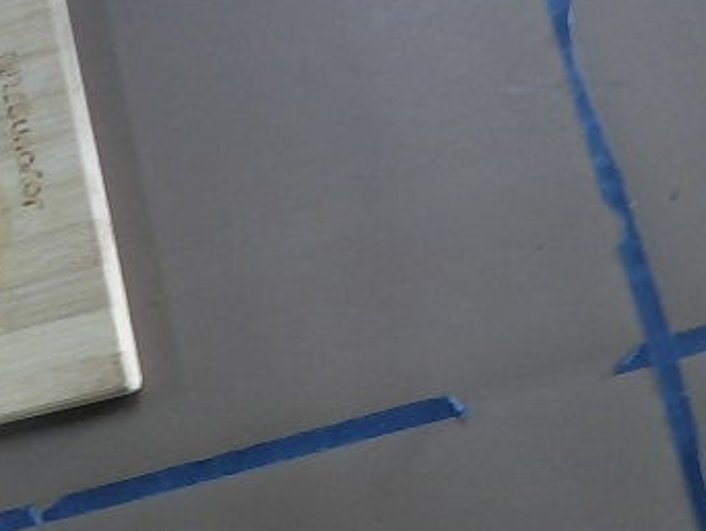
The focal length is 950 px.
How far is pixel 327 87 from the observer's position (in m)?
0.41

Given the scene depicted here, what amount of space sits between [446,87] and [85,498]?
23.4 centimetres

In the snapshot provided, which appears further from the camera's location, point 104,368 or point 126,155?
point 126,155

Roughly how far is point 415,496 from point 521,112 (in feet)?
0.54

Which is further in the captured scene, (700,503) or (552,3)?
(552,3)

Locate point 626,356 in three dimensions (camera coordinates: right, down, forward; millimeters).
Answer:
(109, 37, 394)

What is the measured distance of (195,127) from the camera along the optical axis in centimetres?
41.6

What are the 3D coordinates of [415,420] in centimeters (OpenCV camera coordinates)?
(2.6, 6.4, 39.6)

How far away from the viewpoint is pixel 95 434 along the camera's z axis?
1.323 feet

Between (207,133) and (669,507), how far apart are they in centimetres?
24.4

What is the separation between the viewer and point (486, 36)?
412 mm

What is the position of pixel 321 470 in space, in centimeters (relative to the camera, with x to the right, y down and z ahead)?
(-1.3, 8.6, 39.6)

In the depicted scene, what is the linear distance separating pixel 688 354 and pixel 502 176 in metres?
0.10

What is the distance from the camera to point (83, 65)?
0.42 m

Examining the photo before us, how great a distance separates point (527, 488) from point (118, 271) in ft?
0.63

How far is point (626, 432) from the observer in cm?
39.1

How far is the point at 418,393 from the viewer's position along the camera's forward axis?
0.40m

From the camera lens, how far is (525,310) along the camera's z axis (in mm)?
398

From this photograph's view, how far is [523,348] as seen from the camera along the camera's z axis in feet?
1.30

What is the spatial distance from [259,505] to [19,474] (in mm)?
107
